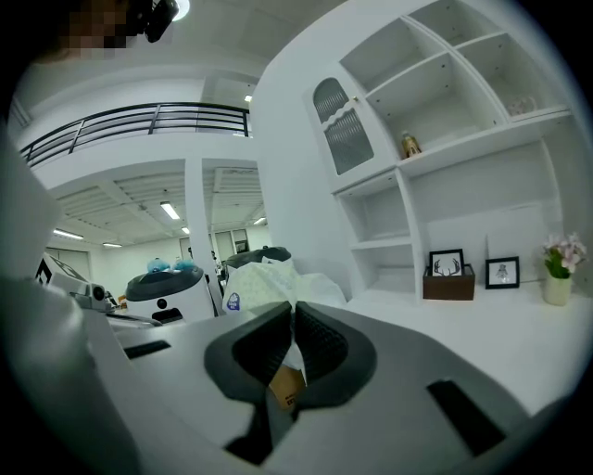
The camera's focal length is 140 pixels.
<question>Distance between pixel (374, 129) and pixel (250, 254) please
Answer in metres. Round it. Just the number.</question>
<answer>1.0</answer>
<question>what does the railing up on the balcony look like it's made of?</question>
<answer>The railing looks like it's made of black-painted metal.</answer>
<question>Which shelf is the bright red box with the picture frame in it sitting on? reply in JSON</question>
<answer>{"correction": "the box by the picture frame is dark brown, not bright red", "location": "on the white desk surface below the shelves"}</answer>
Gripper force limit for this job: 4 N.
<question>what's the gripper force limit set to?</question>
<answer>The gripper force limit is 4 N.</answer>
<question>If you stretched a string from pixel (222, 172) straight to the spot @ (258, 282), how long would it be, in metres? Round it. Just the number.</question>
<answer>2.5</answer>
<question>Which is the closer of the two, pixel (250, 254) or the spot @ (258, 282)?</question>
<answer>spot @ (258, 282)</answer>
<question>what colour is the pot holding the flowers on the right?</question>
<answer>The flower pot is a pale cream or light green colour.</answer>
